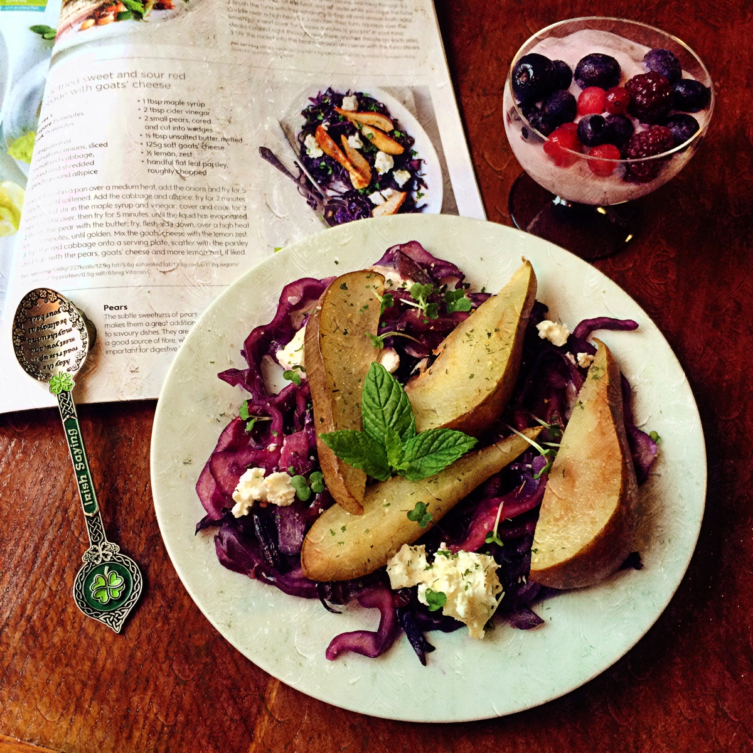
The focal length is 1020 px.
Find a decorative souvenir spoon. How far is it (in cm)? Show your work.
Pixel: (58, 366)
Edge pixels: (40, 287), (118, 631)
Apparent size = √((118 − 40)² + (631 − 287)²) = 353 px
Real size ≈ 16.1 cm
Depth = focal length × real size ÷ apparent size = 1020 × 16.1 ÷ 353 = 46.5 cm
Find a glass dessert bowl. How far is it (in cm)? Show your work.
Pixel: (598, 125)
Edge pixels: (551, 238), (644, 24)
Apparent size = √((644 − 551)² + (238 − 24)²) = 233 px
Real size ≈ 10.3 cm
Depth = focal length × real size ÷ apparent size = 1020 × 10.3 ÷ 233 = 45.1 cm
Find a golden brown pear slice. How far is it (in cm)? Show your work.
Pixel: (590, 489)
Edge pixels: (571, 587), (607, 349)
Apparent size = √((607 − 571)² + (587 − 349)²) = 241 px
Real size ≈ 9.6 cm
Depth = focal length × real size ÷ apparent size = 1020 × 9.6 ÷ 241 = 40.6 cm
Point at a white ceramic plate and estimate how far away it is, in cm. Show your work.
Pixel: (456, 655)
Edge pixels: (155, 433), (689, 550)
Apparent size = √((689 − 155)² + (550 − 433)²) = 547 px
Real size ≈ 22.7 cm
Depth = focal length × real size ÷ apparent size = 1020 × 22.7 ÷ 547 = 42.3 cm
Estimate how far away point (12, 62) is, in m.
0.542
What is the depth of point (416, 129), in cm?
53.1
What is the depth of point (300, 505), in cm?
42.5
